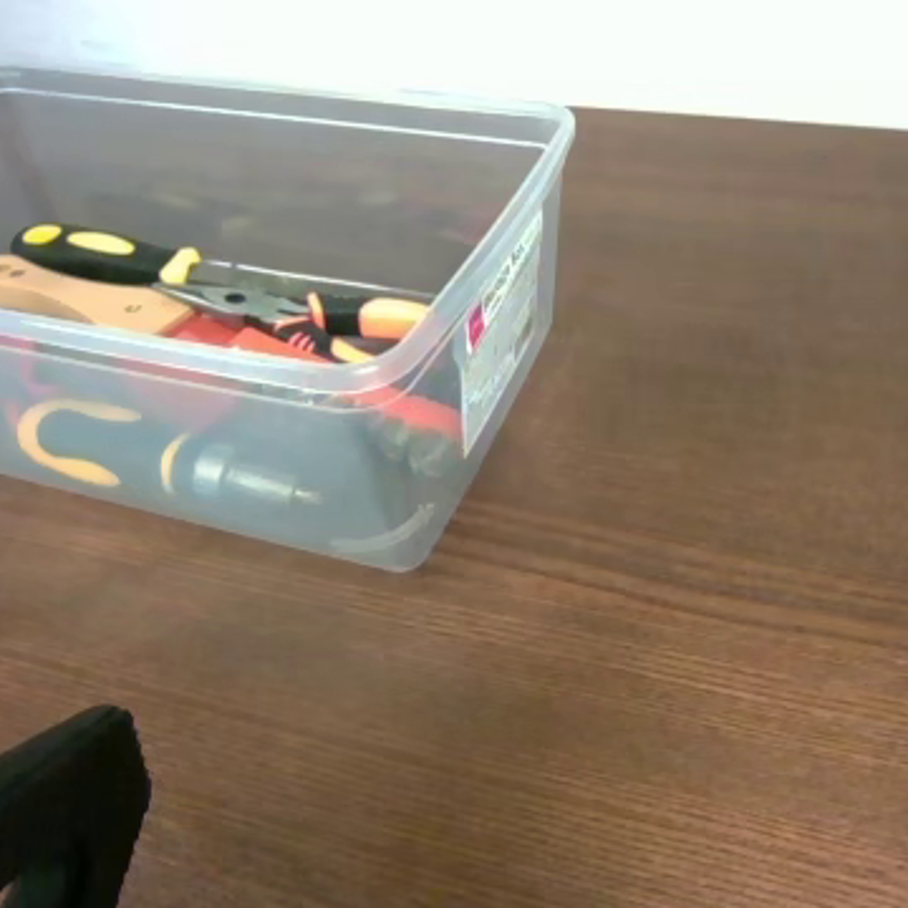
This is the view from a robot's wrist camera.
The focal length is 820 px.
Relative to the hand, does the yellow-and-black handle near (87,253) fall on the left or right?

left

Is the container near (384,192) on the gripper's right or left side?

left

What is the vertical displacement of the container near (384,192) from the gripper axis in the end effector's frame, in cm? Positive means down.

-2.3

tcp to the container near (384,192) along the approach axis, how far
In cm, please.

32.2

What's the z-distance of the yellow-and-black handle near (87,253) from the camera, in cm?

40.7

